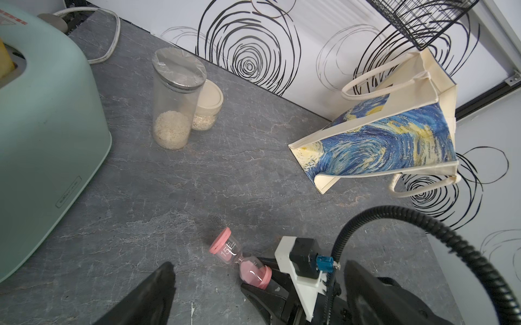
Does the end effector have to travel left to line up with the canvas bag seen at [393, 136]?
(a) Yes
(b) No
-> b
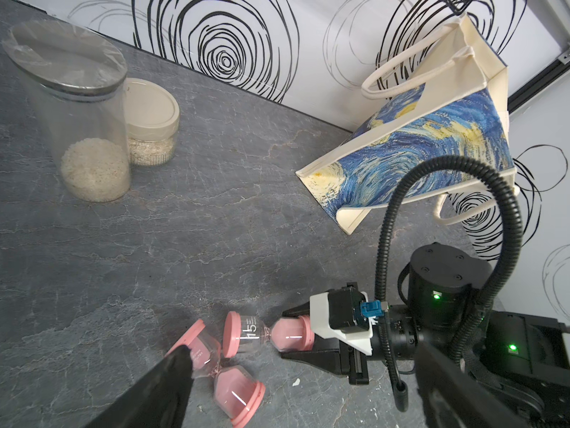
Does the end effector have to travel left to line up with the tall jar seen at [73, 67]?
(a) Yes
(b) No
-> a
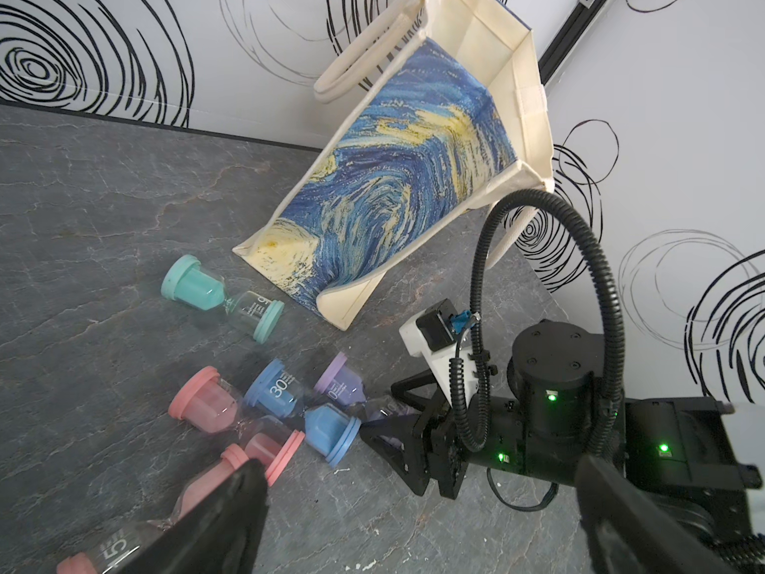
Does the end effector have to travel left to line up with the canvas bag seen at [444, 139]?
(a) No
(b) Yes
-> a
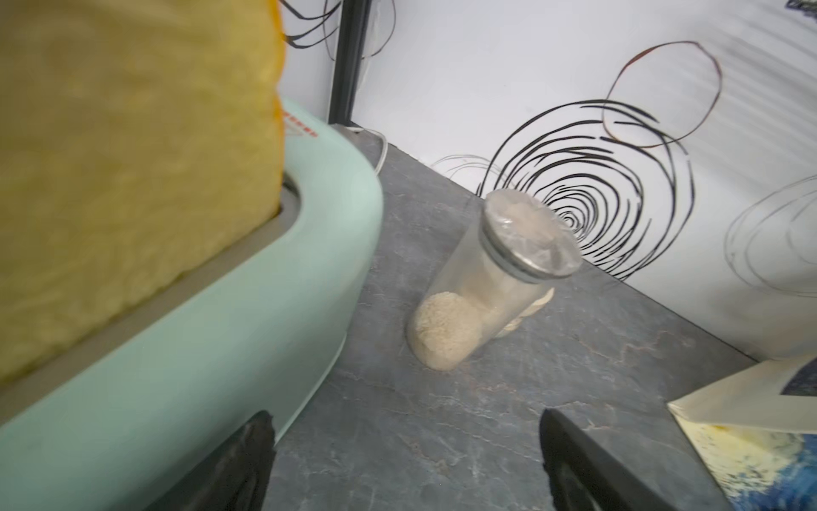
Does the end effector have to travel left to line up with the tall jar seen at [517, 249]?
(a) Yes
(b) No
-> b
